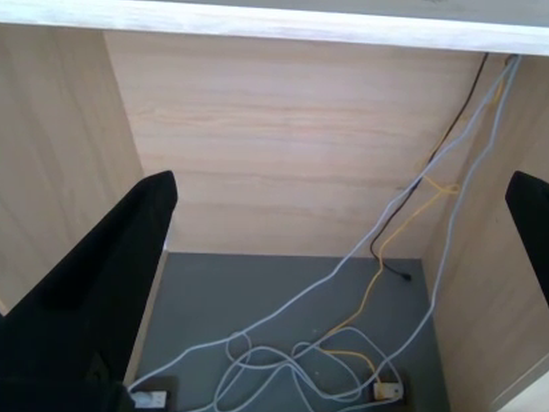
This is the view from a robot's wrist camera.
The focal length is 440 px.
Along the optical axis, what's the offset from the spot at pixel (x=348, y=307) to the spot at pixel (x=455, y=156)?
-23.4cm.
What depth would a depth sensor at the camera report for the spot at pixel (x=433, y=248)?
122.9cm.
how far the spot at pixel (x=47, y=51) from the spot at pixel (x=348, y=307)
93.4cm.
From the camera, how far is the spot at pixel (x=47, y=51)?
69.0cm.
